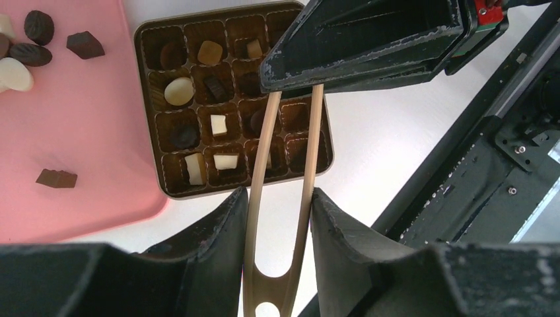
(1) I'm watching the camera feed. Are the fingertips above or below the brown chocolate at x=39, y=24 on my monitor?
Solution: below
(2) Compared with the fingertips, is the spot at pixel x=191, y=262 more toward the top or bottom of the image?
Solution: bottom
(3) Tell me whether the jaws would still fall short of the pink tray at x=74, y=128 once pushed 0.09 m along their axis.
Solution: yes
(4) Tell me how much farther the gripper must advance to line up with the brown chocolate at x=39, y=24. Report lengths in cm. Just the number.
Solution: 23.6
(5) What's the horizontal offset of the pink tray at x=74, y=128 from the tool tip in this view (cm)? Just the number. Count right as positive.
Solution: -24.0
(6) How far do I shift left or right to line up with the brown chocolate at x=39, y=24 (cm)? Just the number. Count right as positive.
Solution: -26.8
